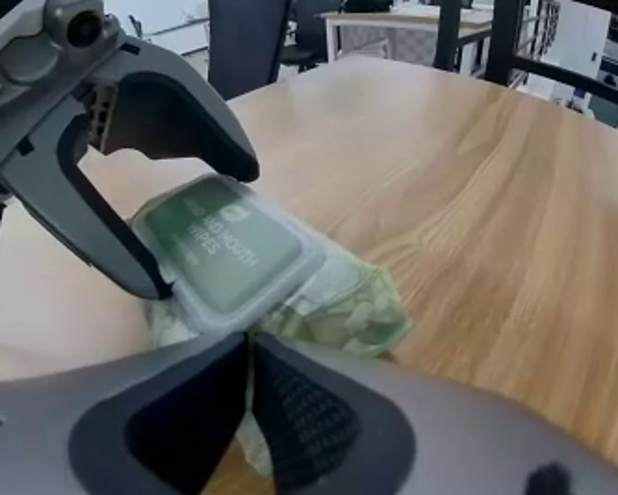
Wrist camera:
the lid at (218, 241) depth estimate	130 mm.
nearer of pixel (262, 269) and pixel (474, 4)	Pixel (262, 269).
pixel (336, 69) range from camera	531 mm.
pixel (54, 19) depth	57 mm.
